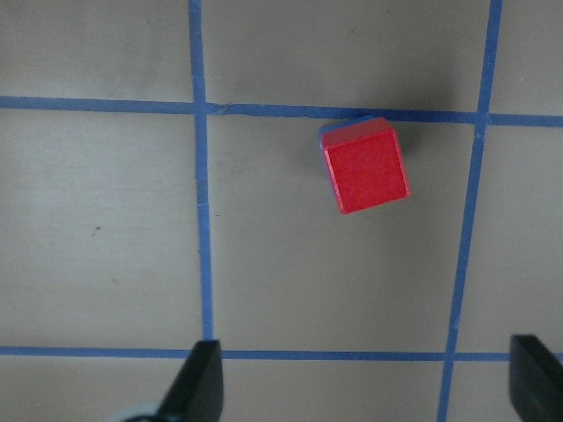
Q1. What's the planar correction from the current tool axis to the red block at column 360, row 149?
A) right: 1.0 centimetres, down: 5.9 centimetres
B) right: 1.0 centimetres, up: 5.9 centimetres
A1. B

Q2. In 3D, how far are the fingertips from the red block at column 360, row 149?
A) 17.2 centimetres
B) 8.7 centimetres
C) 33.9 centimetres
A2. A

